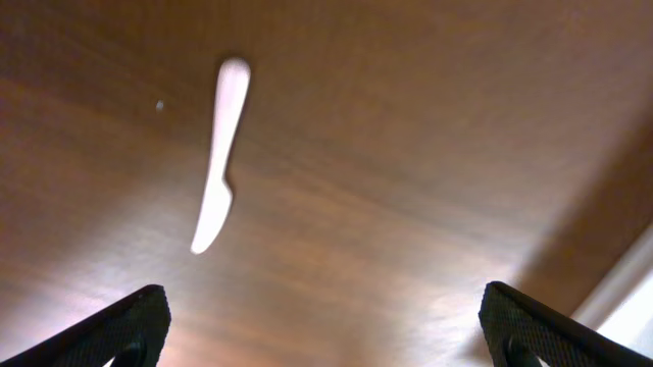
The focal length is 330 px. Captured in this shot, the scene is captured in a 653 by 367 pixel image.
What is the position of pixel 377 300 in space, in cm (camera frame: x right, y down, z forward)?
(4.7, 11.0, 31.4)

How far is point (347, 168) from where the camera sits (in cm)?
26.6

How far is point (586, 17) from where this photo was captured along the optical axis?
21.4 cm

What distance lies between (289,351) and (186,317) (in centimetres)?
11.3

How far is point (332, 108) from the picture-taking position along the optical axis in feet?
0.82

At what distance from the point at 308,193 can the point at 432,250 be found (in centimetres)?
11.9

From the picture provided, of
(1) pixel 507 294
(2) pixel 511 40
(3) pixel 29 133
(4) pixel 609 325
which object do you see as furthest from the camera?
(4) pixel 609 325

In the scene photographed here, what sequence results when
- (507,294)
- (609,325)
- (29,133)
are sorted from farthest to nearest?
(609,325) > (29,133) > (507,294)

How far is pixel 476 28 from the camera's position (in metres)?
0.22

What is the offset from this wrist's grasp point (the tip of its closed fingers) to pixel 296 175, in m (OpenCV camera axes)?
(-0.024, -0.041, 0.177)

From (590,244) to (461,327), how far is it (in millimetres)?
134

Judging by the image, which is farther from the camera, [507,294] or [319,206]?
[319,206]

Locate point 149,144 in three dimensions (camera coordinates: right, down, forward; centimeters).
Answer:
(-14.6, -3.3, 27.1)

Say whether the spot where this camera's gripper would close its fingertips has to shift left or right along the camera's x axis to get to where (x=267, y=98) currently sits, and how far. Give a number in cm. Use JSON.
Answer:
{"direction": "left", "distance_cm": 4.4}

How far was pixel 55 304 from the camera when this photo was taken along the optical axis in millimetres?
347

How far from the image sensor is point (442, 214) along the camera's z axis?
275mm

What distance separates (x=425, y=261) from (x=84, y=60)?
0.32 meters

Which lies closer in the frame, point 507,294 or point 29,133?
point 507,294

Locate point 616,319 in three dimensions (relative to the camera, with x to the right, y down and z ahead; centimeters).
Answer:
(25.9, 12.1, 29.3)

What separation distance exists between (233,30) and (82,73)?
127 millimetres

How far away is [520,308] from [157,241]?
0.31 meters

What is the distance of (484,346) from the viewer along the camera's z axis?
326 millimetres

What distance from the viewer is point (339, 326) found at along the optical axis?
330 millimetres

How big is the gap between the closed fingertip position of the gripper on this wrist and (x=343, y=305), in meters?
0.24

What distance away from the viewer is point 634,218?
26.4 centimetres

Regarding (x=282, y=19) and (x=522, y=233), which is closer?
(x=282, y=19)

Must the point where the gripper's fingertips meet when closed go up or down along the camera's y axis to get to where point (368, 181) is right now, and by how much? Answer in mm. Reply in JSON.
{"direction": "up", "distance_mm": 36}
